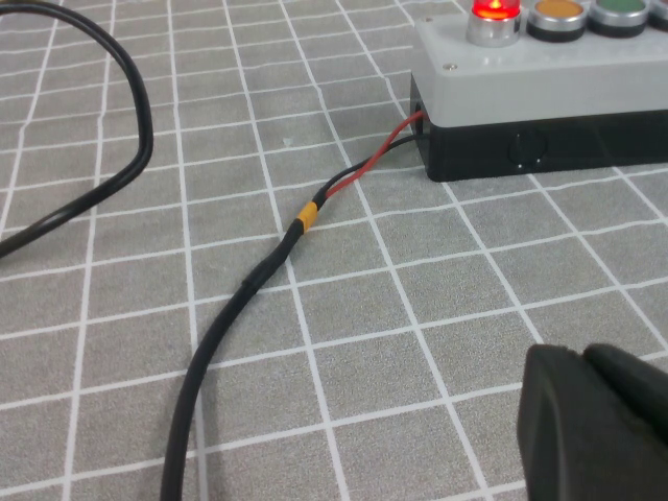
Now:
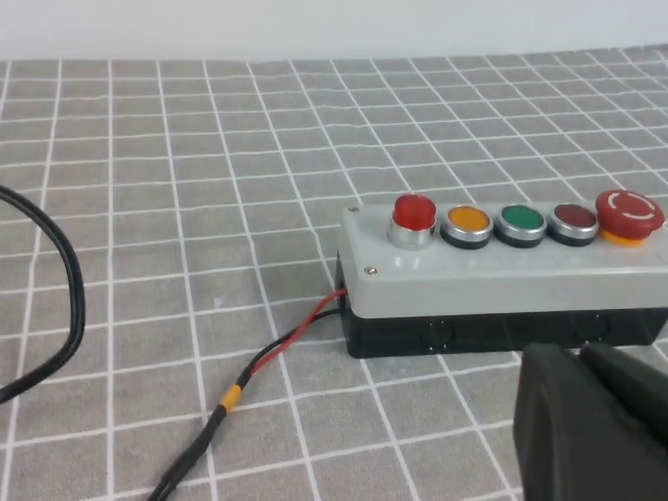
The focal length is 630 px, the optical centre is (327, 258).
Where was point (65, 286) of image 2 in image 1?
[133, 136]
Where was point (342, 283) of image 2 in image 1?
[418, 104]
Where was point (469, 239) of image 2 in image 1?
[560, 28]
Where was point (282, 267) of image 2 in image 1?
[352, 110]
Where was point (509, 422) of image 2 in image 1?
[613, 228]
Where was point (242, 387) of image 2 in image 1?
[318, 207]
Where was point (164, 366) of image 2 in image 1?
[237, 197]
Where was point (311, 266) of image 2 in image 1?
[383, 107]
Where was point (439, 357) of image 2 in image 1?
[530, 176]
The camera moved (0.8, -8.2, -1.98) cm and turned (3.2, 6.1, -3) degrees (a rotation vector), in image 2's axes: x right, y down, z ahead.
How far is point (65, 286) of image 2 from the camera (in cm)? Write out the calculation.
In image 1: (133, 136)
Lens distortion: small
Without the rotation = (133, 136) rotated by (-3.2, -6.1, 3) degrees = (65, 156)
Parallax in y = 156 - 286 = -130 px
Pixels from centre = 156 - 258 = -102 px
Depth = (focal length * move down - pixels from centre * move ahead) / parallax = (630 * (-8.2) - (-102) * (-1.98)) / (-130) = (-5166 - 201.96) / (-130) = -5367.96 / (-130) = 41.3 cm
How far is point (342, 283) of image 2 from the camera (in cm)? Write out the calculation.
In image 1: (418, 104)
Lens distortion: small
Without the rotation = (418, 104) rotated by (-3.2, -6.1, 3) degrees = (356, 145)
Parallax in y = 145 - 283 = -138 px
Pixels from centre = 145 - 258 = -113 px
Depth = (focal length * move down - pixels from centre * move ahead) / parallax = (630 * (-8.2) - (-113) * (-1.98)) / (-138) = (-5166 - 223.74) / (-138) = -5389.74 / (-138) = 39.1 cm
